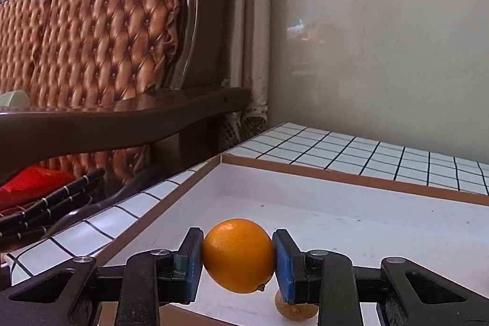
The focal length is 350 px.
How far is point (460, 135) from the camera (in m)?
0.552
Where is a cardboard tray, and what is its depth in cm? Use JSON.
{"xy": [459, 234], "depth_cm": 29.1}
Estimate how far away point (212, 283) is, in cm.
23.9
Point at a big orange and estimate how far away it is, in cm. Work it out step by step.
Location: (237, 249)
Edges: (238, 218), (238, 292)
Size in pixels = 292 - 218 = 74 px
Physical size ≈ 3.0 cm
Distance = focal length × physical size / size in pixels = 350 × 3.0 / 74 = 14.2 cm
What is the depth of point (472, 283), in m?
0.225
